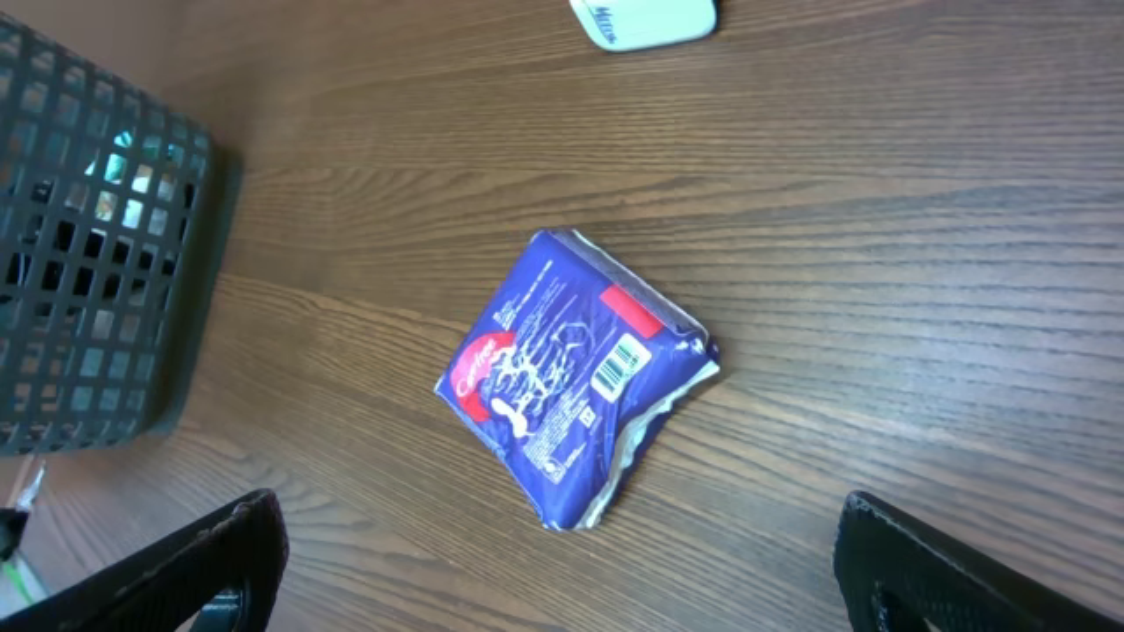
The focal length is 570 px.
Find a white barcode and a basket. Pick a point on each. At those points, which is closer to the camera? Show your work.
White barcode: pixel (629, 357), depth: about 28.8 cm
Basket: pixel (115, 202), depth: about 53.4 cm
Depths: 28.8 < 53.4
Closer: white barcode
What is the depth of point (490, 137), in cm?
45.4
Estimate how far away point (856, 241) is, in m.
0.30
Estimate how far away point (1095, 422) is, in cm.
23.6
